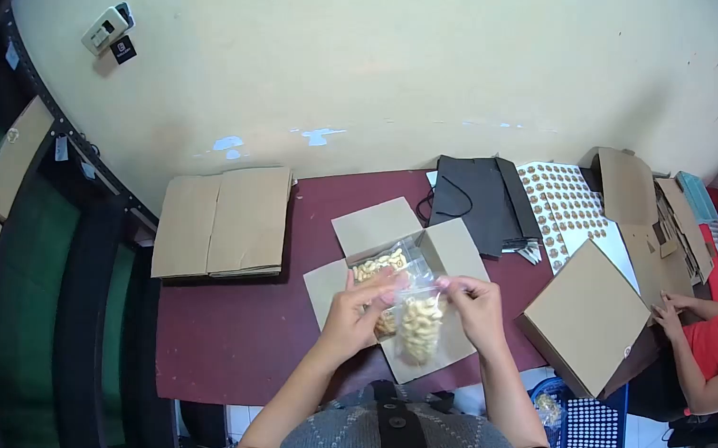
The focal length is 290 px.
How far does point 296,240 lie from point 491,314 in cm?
56.8

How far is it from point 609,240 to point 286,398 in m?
1.053

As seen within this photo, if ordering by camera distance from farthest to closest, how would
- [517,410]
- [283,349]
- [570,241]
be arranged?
1. [570,241]
2. [283,349]
3. [517,410]

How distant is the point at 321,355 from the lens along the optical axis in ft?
1.113

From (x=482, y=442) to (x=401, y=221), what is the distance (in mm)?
515

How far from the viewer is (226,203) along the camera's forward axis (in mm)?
702

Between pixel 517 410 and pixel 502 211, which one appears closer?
pixel 517 410

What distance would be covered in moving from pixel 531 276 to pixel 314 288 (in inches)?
23.23

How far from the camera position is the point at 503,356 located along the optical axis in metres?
0.322

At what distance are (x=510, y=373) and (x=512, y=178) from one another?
0.670 meters

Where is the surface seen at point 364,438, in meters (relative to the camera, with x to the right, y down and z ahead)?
(0.001, 0.216, 0.237)

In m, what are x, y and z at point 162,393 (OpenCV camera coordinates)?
(-0.562, 0.447, 0.565)

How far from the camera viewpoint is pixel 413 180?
884 mm

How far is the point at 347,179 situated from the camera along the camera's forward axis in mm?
898

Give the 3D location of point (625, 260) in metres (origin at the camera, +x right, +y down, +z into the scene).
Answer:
(0.922, 0.105, 0.690)

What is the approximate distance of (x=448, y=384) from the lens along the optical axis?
0.570 meters

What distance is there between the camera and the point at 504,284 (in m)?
0.698

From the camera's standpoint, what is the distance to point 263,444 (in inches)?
11.88

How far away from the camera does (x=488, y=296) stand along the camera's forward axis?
33.5cm

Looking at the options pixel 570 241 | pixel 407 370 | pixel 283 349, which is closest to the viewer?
pixel 407 370

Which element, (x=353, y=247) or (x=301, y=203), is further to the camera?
(x=301, y=203)

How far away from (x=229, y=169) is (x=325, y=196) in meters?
0.299

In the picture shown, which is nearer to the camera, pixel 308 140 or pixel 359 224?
pixel 359 224
